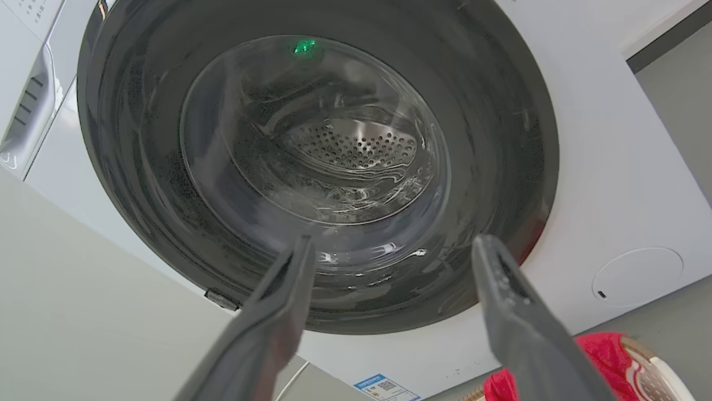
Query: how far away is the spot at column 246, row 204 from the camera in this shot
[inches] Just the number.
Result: 21.0
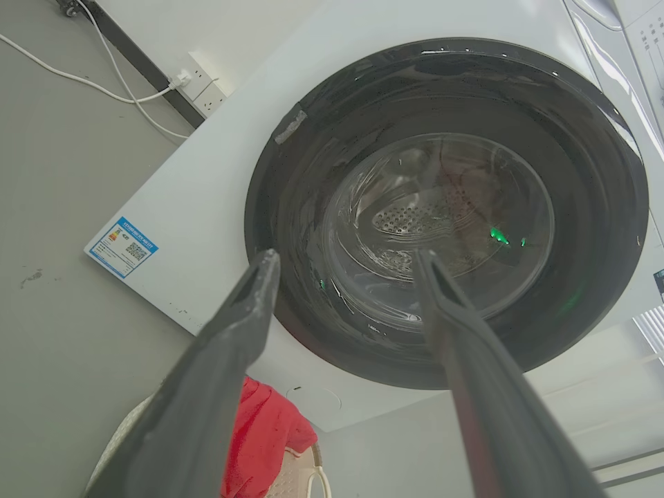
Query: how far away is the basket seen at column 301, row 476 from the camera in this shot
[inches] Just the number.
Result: 22.2
